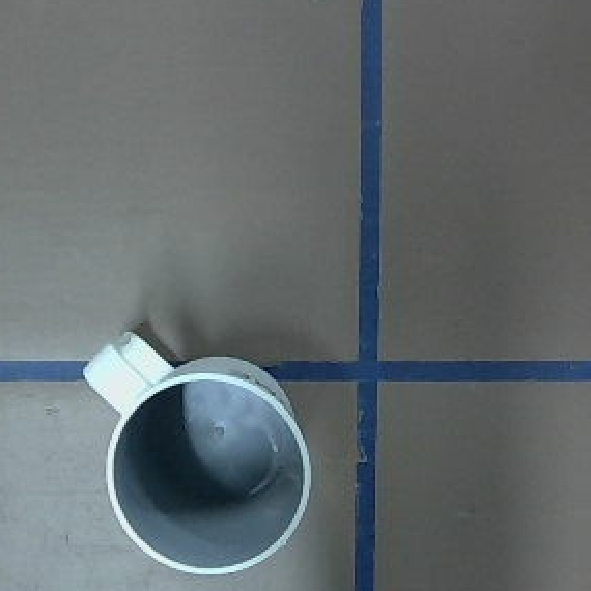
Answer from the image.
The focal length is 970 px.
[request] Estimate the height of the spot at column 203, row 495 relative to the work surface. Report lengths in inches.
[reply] 0.0
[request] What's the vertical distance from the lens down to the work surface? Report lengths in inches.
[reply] 18.7
